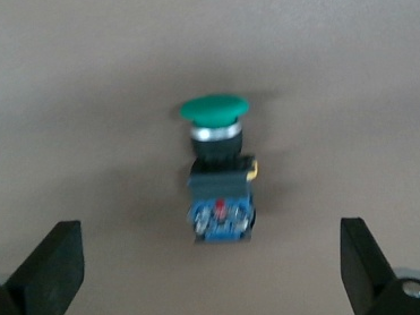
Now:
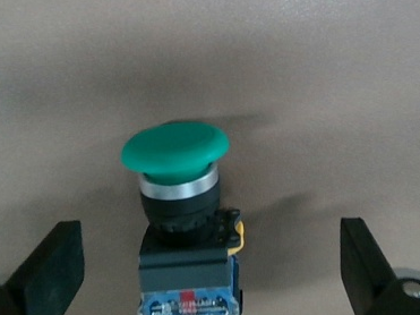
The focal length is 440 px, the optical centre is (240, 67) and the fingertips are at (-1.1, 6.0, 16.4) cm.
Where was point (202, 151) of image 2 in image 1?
[231, 108]
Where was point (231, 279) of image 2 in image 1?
[249, 195]
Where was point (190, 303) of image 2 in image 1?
[222, 208]
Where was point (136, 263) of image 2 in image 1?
[187, 183]
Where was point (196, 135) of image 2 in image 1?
[227, 99]
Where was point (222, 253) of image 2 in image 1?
[243, 176]
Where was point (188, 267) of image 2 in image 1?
[221, 184]
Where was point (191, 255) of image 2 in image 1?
[223, 176]
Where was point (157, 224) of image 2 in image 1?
[201, 156]
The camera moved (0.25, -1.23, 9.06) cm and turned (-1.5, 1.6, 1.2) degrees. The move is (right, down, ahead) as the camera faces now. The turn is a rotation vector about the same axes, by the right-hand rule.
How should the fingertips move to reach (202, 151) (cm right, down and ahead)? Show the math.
In image 1: (231, 108)
Lens distortion: small
Without the rotation = (231, 108) rotated by (1.5, -1.6, -1.2) degrees = (219, 97)
Shift in y = 97 − 151 = -54 px
Pixels from centre = 97 − 67 = 30 px
Depth = (focal length × move down − pixels from centre × move ahead) ÷ shift = (440 × (-1.23) − 30 × 9.06) ÷ (-54) = (-541.2 − 271.8) ÷ (-54) = -813 ÷ (-54) = 15.1 cm
Right of the camera = (x − centre x) × depth ÷ focal length = (202 − 240) × 15.1 ÷ 440 = -1.3 cm
Down from the camera = (y − centre y) × depth ÷ focal length = (151 − 67) × 15.1 ÷ 440 = 2.9 cm
Offset = (right, down, depth) − fingertips = (-1.3, 2.9, 15.1) − (-1.1, 6.0, 16.4) = (-0.2, -3.1, -1.3) cm
Is that point where the fingertips would close? no
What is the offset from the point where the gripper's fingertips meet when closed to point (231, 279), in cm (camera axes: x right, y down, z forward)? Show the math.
In image 1: (249, 195)
Lens distortion: small
Without the rotation = (249, 195) rotated by (1.5, -1.6, -1.2) degrees = (239, 182)
Shift in y = 182 − 279 = -97 px
Pixels from centre = 182 − 67 = 115 px
Depth = (focal length × move down − pixels from centre × move ahead) ÷ shift = (440 × (-1.23) − 115 × 9.06) ÷ (-97) = (-541.2 − 1041.9) ÷ (-97) = -1583.1 ÷ (-97) = 16.3 cm
Right of the camera = (x − centre x) × depth ÷ focal length = (231 − 240) × 16.3 ÷ 440 = -0.3 cm
Down from the camera = (y − centre y) × depth ÷ focal length = (279 − 67) × 16.3 ÷ 440 = 7.9 cm
Offset = (right, down, depth) − fingertips = (-0.3, 7.9, 16.3) − (-1.1, 6.0, 16.4) = (0.8, 1.9, -0.1) cm
Is that point where the fingertips would close? no
